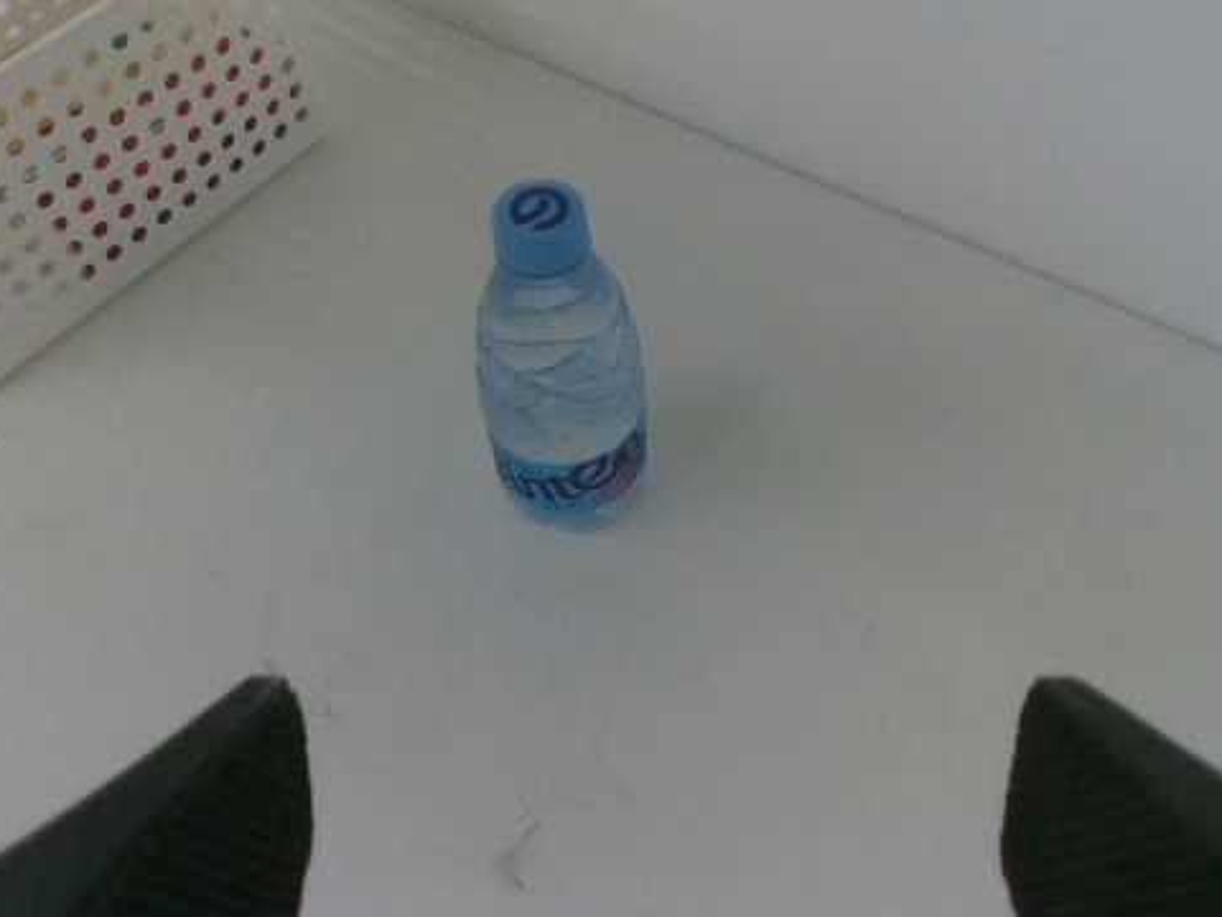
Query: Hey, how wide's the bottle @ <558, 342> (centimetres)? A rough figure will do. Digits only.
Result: 6
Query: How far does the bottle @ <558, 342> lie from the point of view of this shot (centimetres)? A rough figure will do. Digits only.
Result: 40
